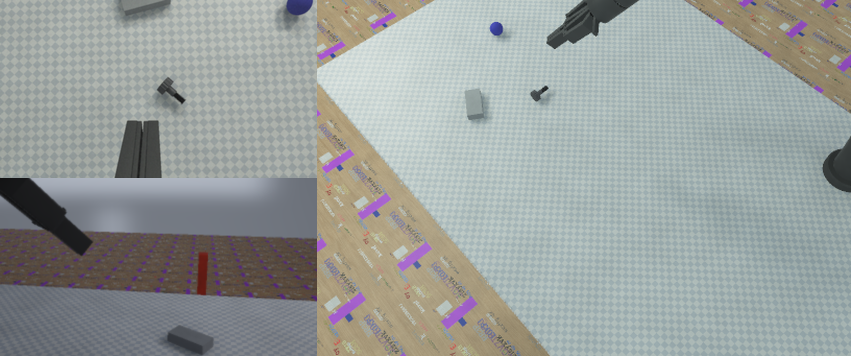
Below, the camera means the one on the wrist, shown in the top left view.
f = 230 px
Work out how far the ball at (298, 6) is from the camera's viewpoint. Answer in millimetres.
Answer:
304 mm
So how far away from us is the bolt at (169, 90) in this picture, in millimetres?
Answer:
303 mm
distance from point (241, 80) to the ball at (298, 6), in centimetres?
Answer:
12.2 cm
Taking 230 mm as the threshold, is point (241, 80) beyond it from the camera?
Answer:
yes
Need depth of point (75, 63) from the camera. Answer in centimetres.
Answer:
32.5 cm
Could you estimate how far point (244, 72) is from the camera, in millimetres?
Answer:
322 mm
